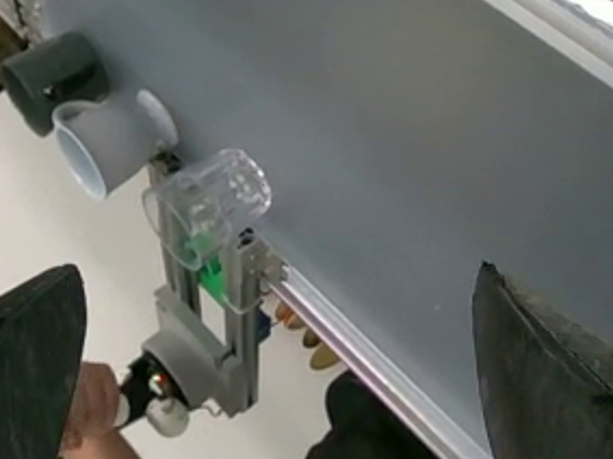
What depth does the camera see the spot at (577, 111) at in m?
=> 0.430
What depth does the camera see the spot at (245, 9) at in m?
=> 0.622
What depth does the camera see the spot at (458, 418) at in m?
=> 0.735
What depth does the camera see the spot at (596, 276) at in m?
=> 0.490
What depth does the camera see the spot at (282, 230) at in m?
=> 0.798
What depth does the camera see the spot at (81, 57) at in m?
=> 0.882
